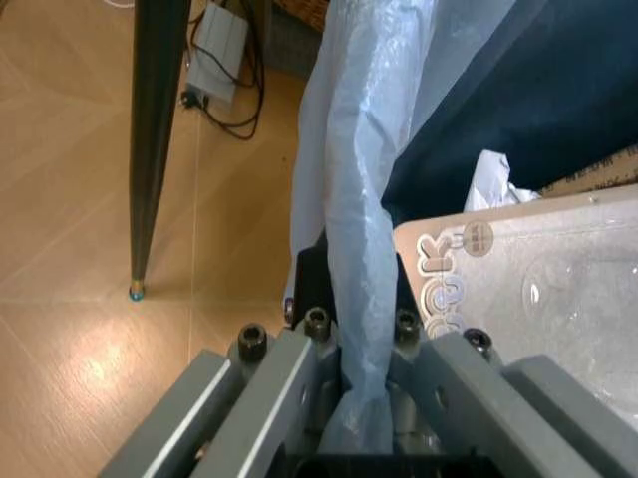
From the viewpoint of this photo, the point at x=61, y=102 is 78.8 centimeters away.
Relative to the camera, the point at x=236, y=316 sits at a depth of 82.9 centimeters.
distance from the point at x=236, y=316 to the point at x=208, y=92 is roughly 48.5 centimeters
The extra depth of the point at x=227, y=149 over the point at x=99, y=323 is 22.8 centimeters.
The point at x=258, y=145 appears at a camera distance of 97.7 centimeters.
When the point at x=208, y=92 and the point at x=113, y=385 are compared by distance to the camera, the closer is the point at x=113, y=385.
